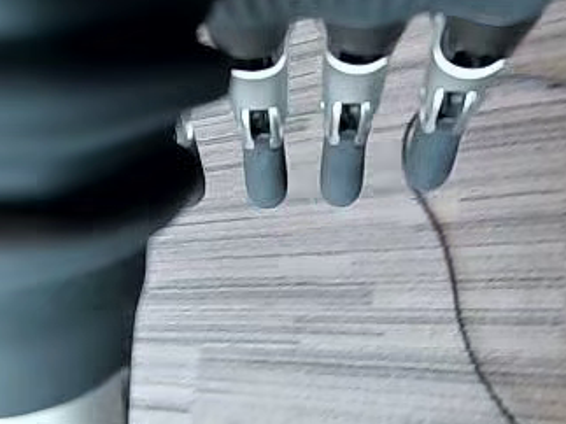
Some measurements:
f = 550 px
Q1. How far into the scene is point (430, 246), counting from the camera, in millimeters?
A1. 695 millimeters

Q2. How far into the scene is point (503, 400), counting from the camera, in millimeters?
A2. 593 millimeters

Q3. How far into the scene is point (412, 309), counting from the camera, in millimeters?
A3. 669 millimeters

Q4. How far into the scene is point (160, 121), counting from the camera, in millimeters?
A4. 64 millimeters

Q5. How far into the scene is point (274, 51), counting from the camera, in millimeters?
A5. 119 millimeters

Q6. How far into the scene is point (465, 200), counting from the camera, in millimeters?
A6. 707 millimeters

